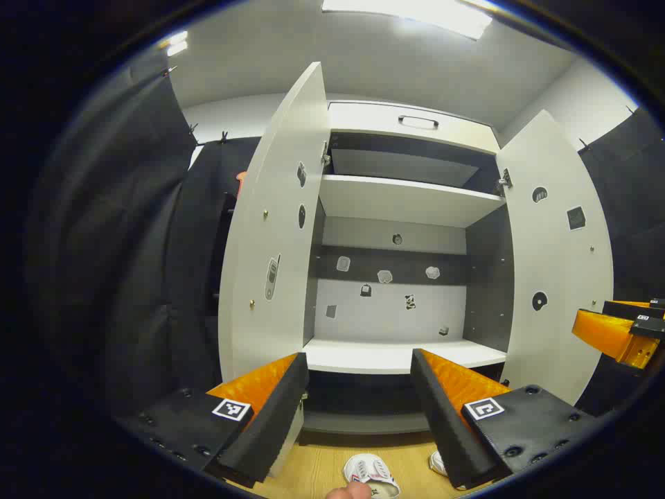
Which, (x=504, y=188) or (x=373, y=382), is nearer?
(x=504, y=188)

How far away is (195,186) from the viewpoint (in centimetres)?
86.4

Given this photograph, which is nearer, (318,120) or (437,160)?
(318,120)

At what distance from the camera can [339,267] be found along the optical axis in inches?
27.35

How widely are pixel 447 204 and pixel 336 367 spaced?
1.758 ft

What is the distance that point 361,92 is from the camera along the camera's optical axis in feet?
5.198

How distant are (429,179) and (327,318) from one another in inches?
25.09

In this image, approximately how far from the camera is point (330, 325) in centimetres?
66.4

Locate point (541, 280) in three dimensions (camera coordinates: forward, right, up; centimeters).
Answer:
(28.3, 40.1, -6.7)

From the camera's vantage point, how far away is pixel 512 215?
0.405 metres

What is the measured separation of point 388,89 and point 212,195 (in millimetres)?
1825

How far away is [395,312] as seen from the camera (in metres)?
0.653

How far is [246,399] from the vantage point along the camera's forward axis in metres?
0.080

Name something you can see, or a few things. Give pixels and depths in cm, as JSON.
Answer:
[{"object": "handle", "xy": [417, 123], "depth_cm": 50.3}, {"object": "shoe cabinet", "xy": [402, 201], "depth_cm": 56.9}]

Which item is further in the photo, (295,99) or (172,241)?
(172,241)

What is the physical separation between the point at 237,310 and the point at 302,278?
0.727 ft

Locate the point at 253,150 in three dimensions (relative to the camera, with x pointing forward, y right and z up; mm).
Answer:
(975, -417, 569)

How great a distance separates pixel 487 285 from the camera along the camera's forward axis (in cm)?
51.0
